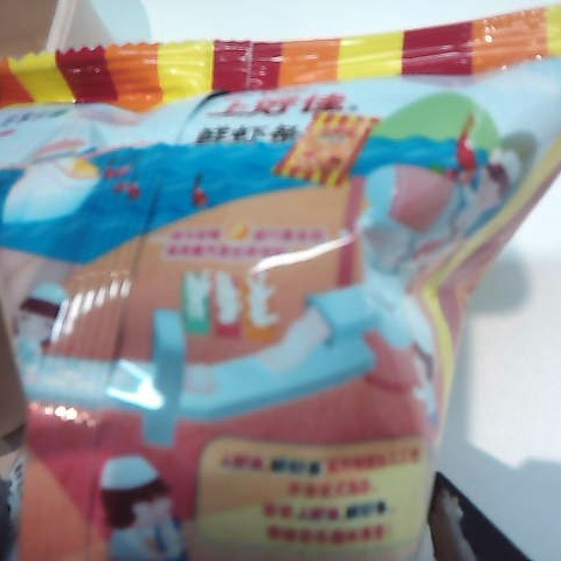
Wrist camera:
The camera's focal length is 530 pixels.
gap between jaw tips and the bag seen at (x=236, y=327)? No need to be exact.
0.05 metres

